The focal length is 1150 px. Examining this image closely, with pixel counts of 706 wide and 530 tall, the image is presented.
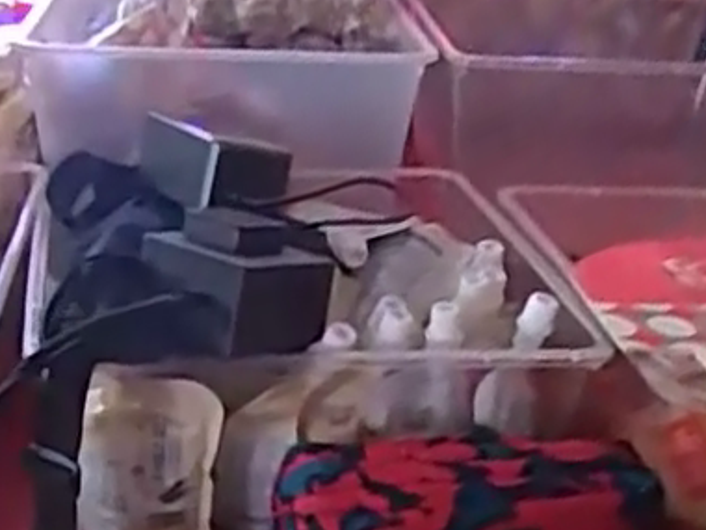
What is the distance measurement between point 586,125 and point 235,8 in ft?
1.260

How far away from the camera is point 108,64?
31.41 inches

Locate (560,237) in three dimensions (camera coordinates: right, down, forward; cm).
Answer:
(14.7, -1.9, 86.6)

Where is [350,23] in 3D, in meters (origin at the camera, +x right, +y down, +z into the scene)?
(-0.005, -0.194, 0.949)

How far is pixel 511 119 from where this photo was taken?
1.125 m

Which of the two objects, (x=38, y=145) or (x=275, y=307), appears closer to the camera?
(x=275, y=307)

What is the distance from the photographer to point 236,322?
1.829ft

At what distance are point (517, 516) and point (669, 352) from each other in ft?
0.393

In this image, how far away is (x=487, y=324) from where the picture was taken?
655mm

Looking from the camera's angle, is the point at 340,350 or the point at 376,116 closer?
the point at 340,350

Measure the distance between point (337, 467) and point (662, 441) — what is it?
18.5cm

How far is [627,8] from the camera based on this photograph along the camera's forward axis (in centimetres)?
116.2

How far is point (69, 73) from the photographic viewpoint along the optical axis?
2.674ft

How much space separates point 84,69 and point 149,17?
6.8cm

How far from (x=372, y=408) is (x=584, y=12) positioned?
0.668 metres

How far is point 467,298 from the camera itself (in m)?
0.630

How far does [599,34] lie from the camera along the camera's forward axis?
1190 millimetres

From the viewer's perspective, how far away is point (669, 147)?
3.794 ft

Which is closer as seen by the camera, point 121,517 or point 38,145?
point 121,517

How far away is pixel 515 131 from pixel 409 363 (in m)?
0.596

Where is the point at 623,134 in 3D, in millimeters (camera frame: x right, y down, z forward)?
(251, -122, 1151)
